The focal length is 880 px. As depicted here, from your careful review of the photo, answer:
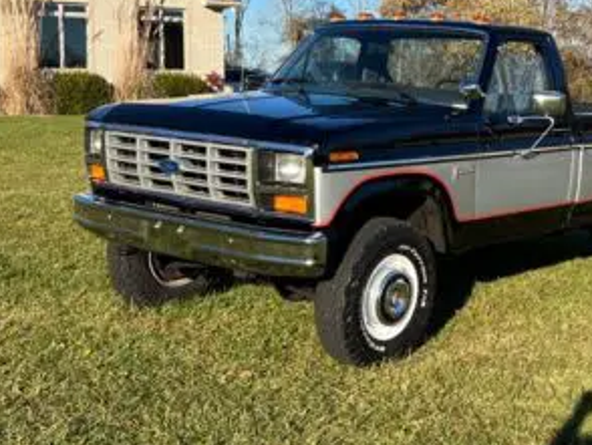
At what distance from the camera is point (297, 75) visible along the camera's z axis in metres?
6.04

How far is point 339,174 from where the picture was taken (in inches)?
175

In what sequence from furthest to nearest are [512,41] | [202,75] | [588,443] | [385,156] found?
[202,75] > [512,41] > [385,156] > [588,443]

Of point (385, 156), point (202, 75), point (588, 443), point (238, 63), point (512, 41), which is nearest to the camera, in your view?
point (588, 443)

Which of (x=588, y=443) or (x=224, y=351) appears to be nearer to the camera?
(x=588, y=443)

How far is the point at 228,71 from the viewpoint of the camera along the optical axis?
30.5m

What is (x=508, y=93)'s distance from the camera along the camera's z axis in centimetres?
563

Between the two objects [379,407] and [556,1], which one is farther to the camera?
[556,1]

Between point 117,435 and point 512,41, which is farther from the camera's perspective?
point 512,41

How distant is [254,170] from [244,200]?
180 mm

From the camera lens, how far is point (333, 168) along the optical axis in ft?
14.5

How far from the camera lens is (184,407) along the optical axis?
4.30m

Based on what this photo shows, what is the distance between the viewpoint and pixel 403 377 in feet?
15.3

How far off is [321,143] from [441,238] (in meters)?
1.20

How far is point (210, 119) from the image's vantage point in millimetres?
4776

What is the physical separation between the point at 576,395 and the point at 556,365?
46cm

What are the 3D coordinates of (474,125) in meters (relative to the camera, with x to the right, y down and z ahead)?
(1.06, -0.58, 5.18)

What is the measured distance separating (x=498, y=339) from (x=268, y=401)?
164 cm

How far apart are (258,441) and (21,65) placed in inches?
827

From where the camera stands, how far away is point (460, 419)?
4136mm

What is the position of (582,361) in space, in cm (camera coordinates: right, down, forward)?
(163, 80, 492)

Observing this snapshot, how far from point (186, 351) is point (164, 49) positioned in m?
21.7

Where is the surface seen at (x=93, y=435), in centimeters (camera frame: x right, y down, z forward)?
(-84, 90, 400)
